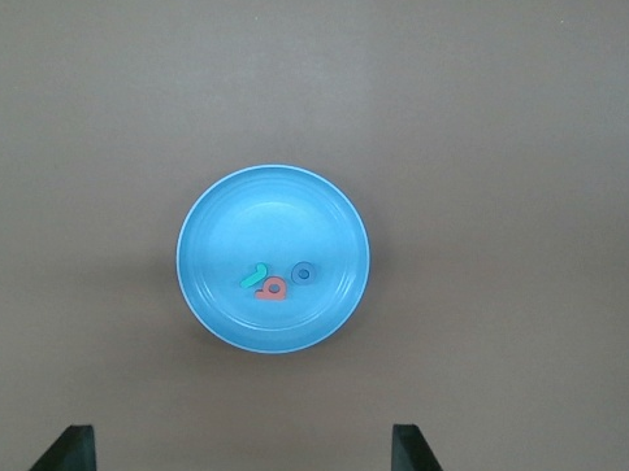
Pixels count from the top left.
how far left or right do the fingers have to go to be in line with the blue plate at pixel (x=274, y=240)
Answer in millimetres. Roughly is fine.
7 mm to the right
In the camera on the hand, the blue plate is how much up or down from the gripper center line in millimetres? Roughly is fine.
35 mm up
What's the camera depth reading for the blue plate in millimetres? Roughly is fine.
529 mm
